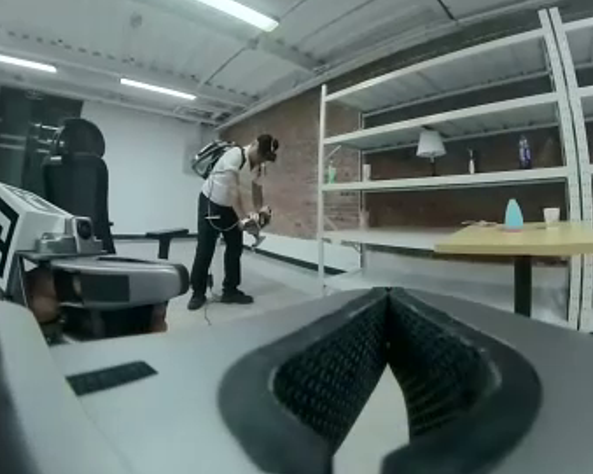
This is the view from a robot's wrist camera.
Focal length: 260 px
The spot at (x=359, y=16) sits 210 cm from the camera.
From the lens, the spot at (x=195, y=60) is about 342 cm away.
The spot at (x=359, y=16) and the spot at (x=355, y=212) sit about 216 cm from each other.
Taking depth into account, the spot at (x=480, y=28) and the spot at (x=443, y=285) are 232 cm apart.
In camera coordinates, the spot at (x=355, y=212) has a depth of 286 cm.
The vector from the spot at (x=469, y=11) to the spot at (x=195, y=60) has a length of 368 cm.
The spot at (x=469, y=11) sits 133 cm from the camera.
